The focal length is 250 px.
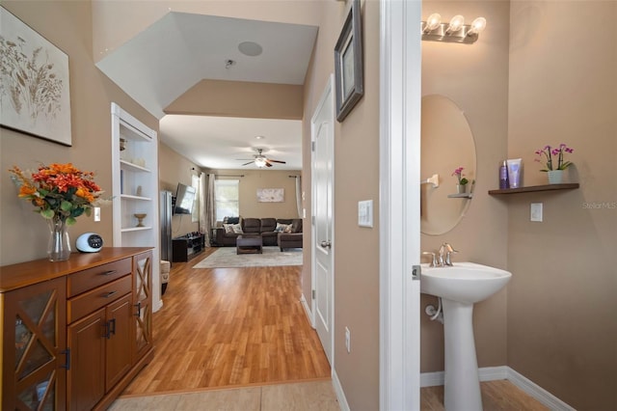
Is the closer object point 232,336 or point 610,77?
point 610,77

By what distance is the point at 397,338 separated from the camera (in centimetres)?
88

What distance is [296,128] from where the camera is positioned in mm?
4723

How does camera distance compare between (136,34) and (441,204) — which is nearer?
(441,204)

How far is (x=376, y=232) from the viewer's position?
1001 millimetres

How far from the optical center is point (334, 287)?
5.50 feet

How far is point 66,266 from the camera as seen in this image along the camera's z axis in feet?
4.12

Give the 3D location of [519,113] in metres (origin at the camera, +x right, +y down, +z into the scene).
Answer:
(1.40, -0.61, 1.64)

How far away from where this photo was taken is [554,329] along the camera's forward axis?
1.44m

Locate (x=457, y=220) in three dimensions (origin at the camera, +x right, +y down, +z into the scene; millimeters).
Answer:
(1010, 101, 1672)

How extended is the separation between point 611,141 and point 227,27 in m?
2.76

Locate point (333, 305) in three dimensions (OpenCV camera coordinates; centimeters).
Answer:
(17, 69, 170)

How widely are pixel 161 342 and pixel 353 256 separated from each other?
203 centimetres

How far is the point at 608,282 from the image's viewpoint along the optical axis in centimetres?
122

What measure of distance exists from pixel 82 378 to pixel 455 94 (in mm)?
2728

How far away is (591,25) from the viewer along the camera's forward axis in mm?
1274

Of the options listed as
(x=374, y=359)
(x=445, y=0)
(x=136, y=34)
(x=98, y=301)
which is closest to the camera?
(x=374, y=359)

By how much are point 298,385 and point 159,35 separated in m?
3.00

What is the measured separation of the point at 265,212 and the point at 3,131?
770 cm

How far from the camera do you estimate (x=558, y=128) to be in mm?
1417

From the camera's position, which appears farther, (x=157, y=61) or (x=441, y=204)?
(x=157, y=61)

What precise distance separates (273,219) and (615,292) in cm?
786

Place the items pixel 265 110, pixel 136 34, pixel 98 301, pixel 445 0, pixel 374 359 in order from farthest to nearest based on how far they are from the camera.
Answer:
1. pixel 265 110
2. pixel 136 34
3. pixel 445 0
4. pixel 98 301
5. pixel 374 359
